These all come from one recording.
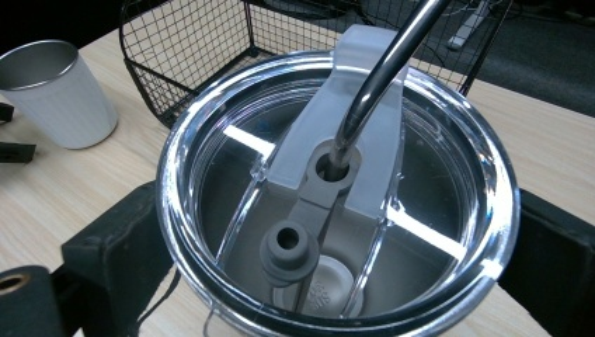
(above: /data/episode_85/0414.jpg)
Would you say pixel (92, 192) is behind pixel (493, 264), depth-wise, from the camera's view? Yep.
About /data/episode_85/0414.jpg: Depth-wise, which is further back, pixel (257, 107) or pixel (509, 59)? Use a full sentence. Between pixel (257, 107) and pixel (509, 59), the one lying at greater depth is pixel (509, 59).
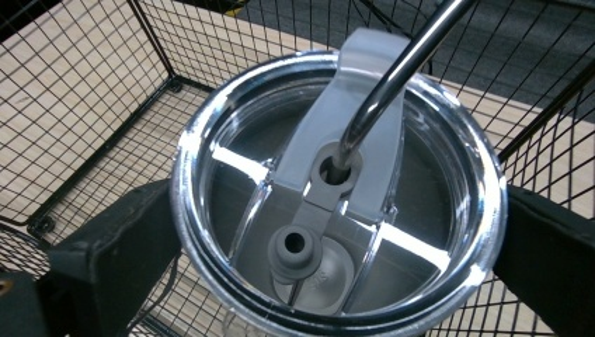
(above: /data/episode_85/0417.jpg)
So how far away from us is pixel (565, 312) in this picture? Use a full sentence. Relative to the camera, pixel (565, 312) sits at a depth of 6.2 cm.
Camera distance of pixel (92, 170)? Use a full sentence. Seen from the camera, pixel (92, 170) lies at a depth of 28.8 cm.
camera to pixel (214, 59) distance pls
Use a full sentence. From where the picture was taken, pixel (214, 59) is about 35.6 cm away.
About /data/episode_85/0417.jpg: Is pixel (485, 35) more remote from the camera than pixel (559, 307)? Yep.
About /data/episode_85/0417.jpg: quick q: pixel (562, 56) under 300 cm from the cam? Yep.
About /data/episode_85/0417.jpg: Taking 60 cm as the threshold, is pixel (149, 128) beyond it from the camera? Nope.
